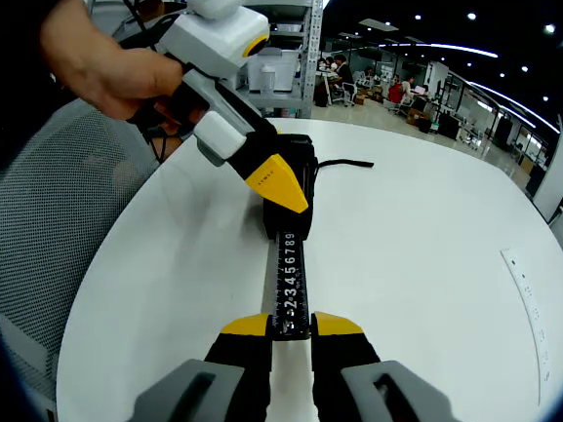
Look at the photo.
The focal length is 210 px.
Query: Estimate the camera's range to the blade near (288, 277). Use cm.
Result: The camera is 13.5 centimeters from the blade near (288, 277).
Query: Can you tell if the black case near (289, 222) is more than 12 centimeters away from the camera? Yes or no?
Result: Yes
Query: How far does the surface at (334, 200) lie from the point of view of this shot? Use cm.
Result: It's 25.0 centimeters away.
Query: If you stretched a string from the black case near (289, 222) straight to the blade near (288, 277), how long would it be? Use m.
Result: approx 0.054 meters
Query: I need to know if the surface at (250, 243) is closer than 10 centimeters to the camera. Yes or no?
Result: No
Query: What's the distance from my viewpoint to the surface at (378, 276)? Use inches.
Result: Depth: 6.6 inches.
